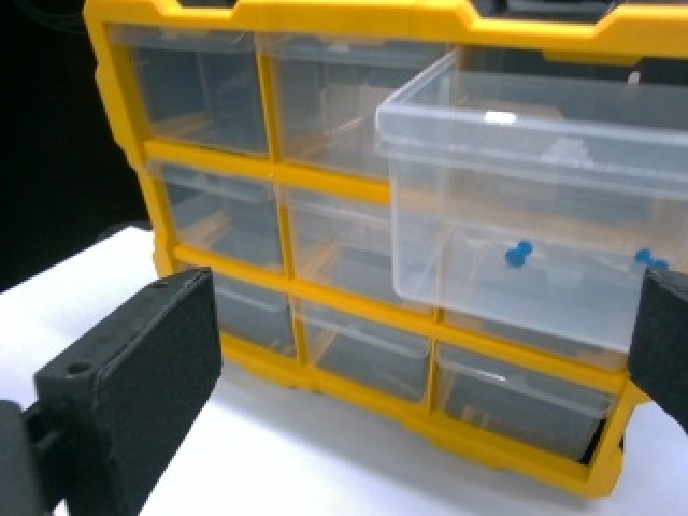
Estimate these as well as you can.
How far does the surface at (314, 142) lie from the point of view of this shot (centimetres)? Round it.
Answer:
about 30cm
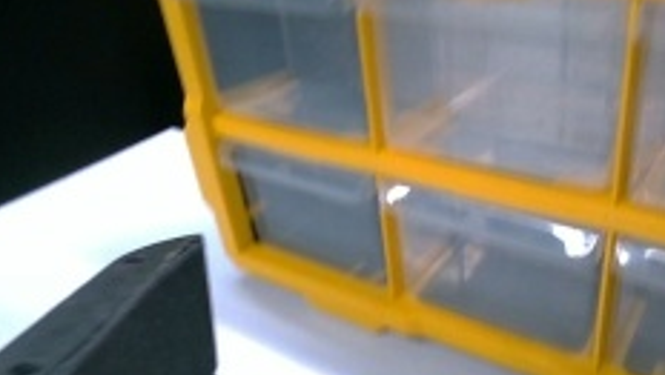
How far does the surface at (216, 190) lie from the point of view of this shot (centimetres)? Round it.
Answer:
about 41cm
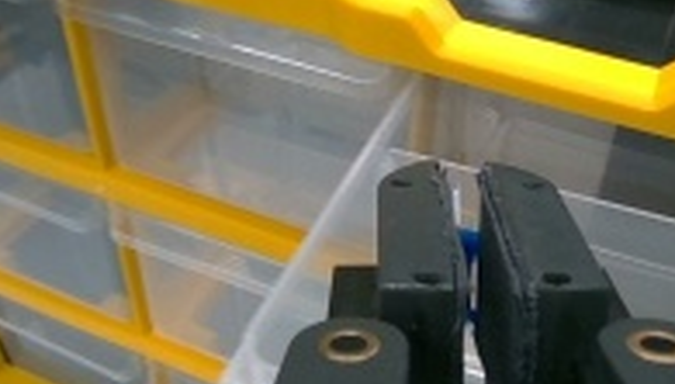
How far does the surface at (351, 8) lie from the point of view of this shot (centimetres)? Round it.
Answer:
about 19cm
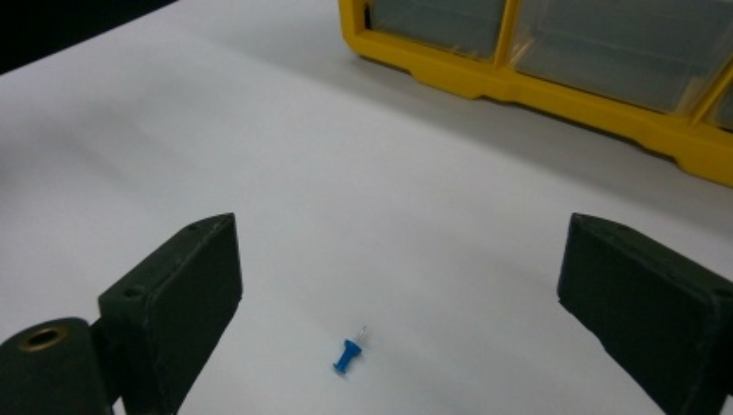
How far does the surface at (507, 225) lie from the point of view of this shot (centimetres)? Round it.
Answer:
about 21cm
